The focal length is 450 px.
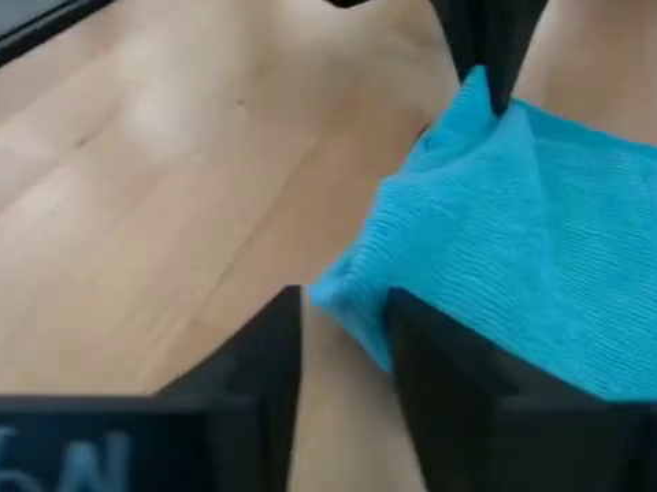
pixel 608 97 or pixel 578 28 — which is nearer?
pixel 608 97

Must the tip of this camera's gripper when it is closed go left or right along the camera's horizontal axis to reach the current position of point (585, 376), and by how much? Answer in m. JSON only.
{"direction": "right", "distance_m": 0.064}

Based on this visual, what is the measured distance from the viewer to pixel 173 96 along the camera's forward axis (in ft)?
0.73

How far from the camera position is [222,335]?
0.441 feet

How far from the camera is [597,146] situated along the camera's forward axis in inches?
7.31

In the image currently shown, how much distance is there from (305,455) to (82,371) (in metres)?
0.07

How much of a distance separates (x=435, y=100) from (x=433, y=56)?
0.154 feet

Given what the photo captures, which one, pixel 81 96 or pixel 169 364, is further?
pixel 81 96

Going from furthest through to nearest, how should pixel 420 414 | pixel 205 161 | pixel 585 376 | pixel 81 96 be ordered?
pixel 81 96
pixel 205 161
pixel 585 376
pixel 420 414

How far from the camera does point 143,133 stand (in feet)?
0.66

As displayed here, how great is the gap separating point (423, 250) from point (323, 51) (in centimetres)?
18.5

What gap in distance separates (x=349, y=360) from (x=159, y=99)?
0.17 meters

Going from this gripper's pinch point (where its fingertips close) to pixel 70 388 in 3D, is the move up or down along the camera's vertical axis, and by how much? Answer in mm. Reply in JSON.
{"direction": "down", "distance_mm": 22}

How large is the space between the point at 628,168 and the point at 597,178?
0.01 metres

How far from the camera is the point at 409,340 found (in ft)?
0.28

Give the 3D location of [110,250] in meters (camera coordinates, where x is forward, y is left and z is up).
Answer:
(0.155, 0.079, -0.002)

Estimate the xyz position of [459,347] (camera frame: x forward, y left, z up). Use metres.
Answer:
(0.077, -0.022, -0.017)

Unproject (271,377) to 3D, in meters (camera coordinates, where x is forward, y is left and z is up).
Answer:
(0.068, 0.009, -0.021)

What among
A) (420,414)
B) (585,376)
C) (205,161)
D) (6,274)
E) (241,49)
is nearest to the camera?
(420,414)

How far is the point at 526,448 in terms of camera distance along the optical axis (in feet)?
0.16

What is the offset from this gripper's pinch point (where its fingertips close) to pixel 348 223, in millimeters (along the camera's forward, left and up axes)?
(58, -4, 27)

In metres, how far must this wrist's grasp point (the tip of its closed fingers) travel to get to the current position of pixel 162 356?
0.06

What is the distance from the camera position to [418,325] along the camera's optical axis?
87 mm

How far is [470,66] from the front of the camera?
187mm

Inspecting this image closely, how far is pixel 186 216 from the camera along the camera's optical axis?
0.548 ft

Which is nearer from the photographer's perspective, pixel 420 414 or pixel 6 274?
pixel 420 414
